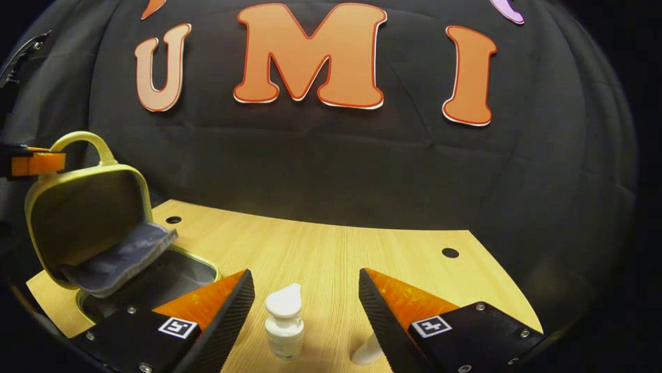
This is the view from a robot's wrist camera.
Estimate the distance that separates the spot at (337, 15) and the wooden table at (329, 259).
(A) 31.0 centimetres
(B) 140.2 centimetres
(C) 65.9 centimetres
(C) 65.9 centimetres
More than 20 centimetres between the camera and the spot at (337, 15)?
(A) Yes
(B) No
(A) Yes
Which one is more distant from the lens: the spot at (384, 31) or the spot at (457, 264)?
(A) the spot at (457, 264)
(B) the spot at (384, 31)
(A) the spot at (457, 264)
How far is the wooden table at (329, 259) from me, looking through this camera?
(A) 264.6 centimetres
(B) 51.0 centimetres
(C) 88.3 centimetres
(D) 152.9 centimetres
(B) 51.0 centimetres
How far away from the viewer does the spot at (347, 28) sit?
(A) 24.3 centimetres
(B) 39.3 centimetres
(B) 39.3 centimetres
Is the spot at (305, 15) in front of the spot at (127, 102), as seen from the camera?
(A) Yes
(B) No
(A) Yes
